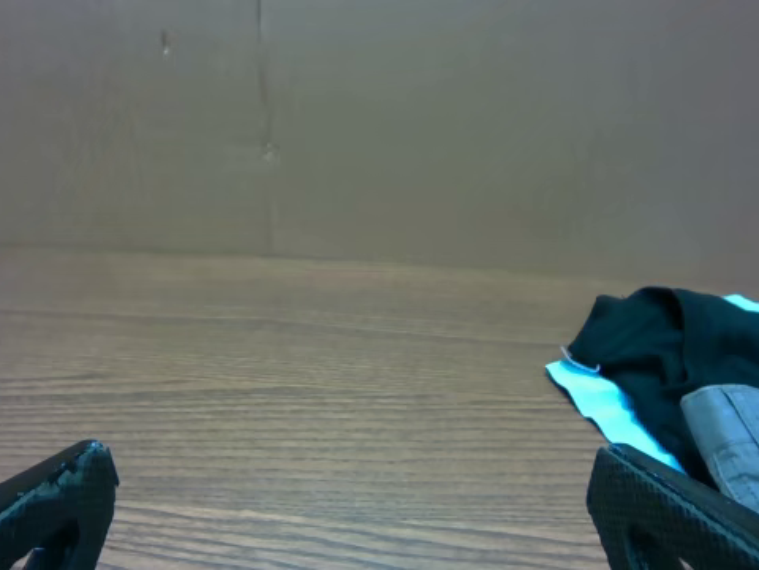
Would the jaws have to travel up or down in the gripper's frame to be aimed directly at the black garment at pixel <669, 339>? Down.
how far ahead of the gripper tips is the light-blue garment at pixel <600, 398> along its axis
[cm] ~25.7cm.
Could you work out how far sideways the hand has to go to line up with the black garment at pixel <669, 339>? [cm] 24.8cm right.
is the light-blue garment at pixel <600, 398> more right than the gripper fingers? Yes.
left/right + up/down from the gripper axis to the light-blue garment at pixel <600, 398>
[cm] 19.4cm right, 17.8cm down.
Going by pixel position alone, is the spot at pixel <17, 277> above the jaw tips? Yes.
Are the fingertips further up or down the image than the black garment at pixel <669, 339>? Down.
